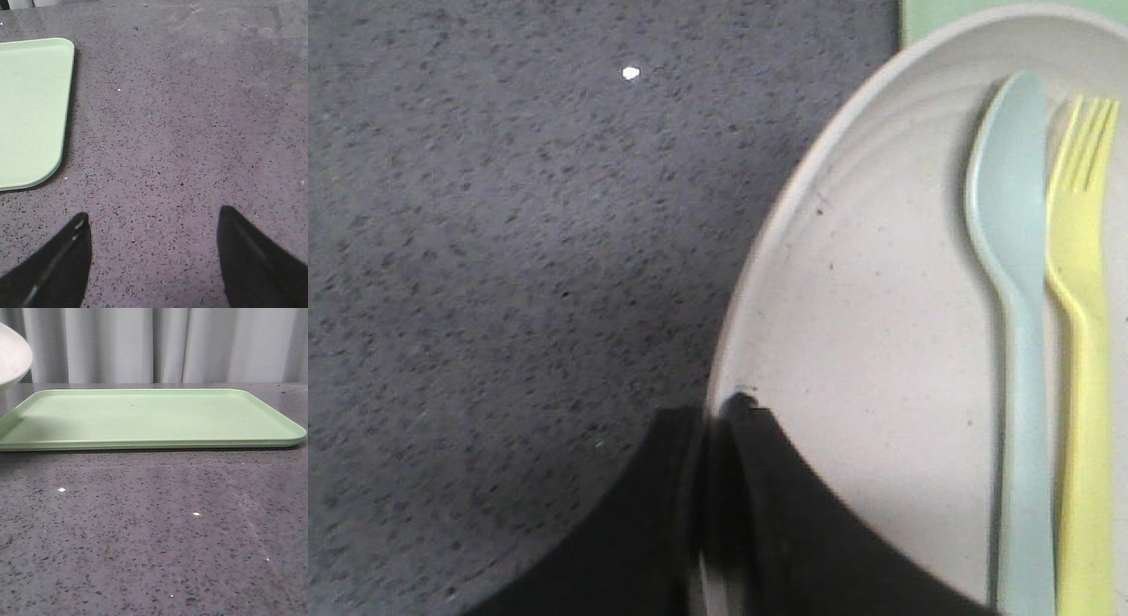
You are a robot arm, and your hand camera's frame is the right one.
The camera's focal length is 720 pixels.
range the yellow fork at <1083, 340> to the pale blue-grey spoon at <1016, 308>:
0.028 metres.
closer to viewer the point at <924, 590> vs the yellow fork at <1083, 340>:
The point at <924, 590>.
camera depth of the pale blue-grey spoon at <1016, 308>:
0.192 metres.
